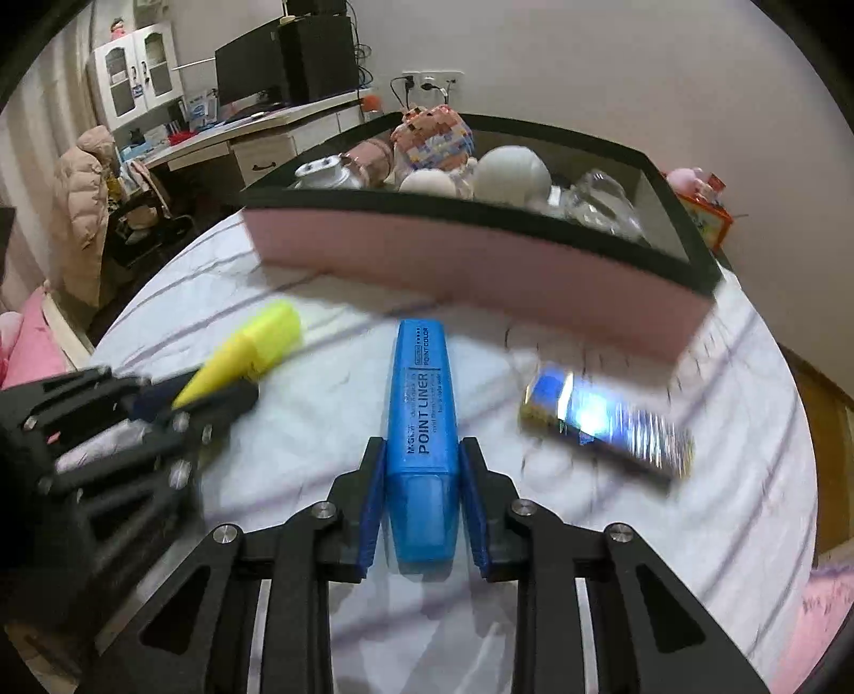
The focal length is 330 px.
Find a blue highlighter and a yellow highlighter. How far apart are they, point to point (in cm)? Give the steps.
Blue highlighter: at (422, 466), depth ≈ 10.0 cm
Yellow highlighter: at (265, 340), depth ≈ 14.1 cm
Difference in the image plane ≈ 8.4 cm
Depth difference = 14.1 − 10.0 = 4.1 cm
Distance = √(difference in the image plane² + depth difference²) = √(8.4² + 4.1²) = 9.3 cm
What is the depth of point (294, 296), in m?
0.18
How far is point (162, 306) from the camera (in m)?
0.19
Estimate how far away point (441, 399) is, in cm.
11.8
